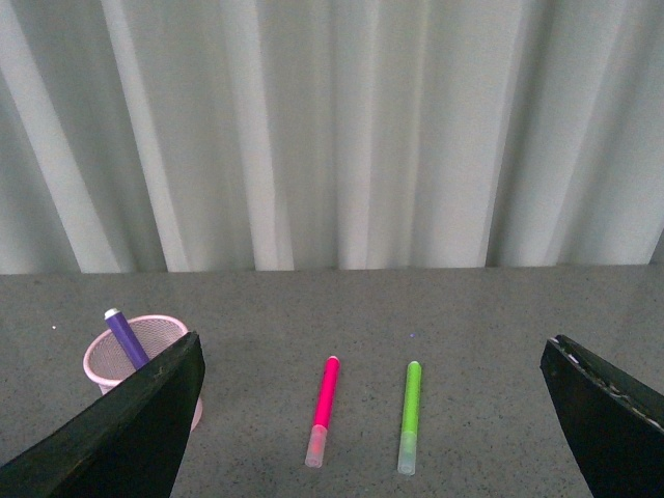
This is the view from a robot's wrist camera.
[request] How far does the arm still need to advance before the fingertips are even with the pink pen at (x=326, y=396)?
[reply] Around 22.3 centimeters forward.
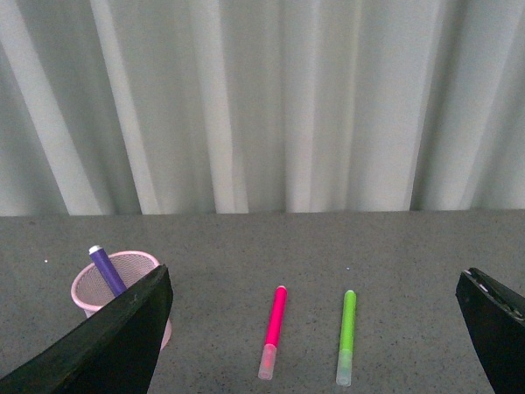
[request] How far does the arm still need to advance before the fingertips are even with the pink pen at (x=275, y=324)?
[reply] Around 21.7 centimeters forward.
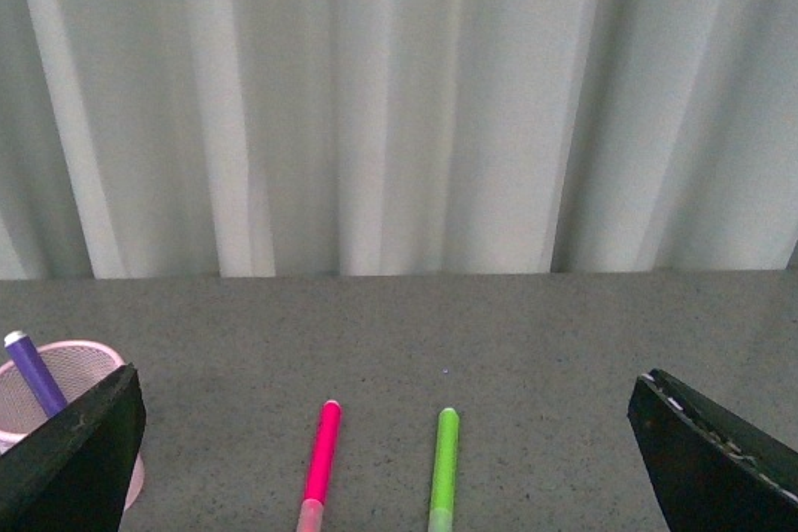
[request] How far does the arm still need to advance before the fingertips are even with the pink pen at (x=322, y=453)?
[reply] Around 22.7 centimeters forward.
